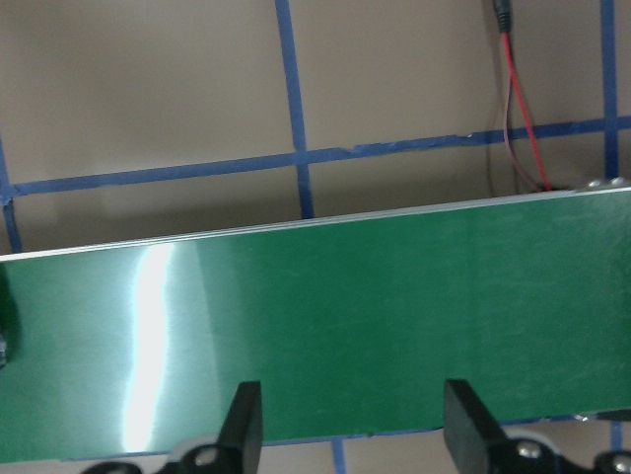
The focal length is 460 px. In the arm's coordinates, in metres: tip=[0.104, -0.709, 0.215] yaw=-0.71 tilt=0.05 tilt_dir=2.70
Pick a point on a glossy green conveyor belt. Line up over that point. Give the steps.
Glossy green conveyor belt: at (351, 316)
Where the gripper would land: (346, 303)
Error right in the picture ≈ 0.003 m
Error up in the picture ≈ -0.009 m
Picture right, in the arm's axes = (cos(yaw), sin(yaw)) = (cos(-0.71), sin(-0.71)) = (0.758, -0.652)
Picture up, in the arm's axes = (-sin(yaw), cos(yaw)) = (0.652, 0.758)
Move = error right × picture right + error up × picture up = 0.003 × (0.758, -0.652) + (-0.009) × (0.652, 0.758) = (-0.004, -0.009) m
New position = tip + move = (0.104, -0.709) + (-0.004, -0.009) = (0.100, -0.718) m
Distance to move = √((-0.004)² + (-0.009)²) = 0.010 m
Lined up to begin with (within 0.02 m)? 0.010 < 0.02, so yes
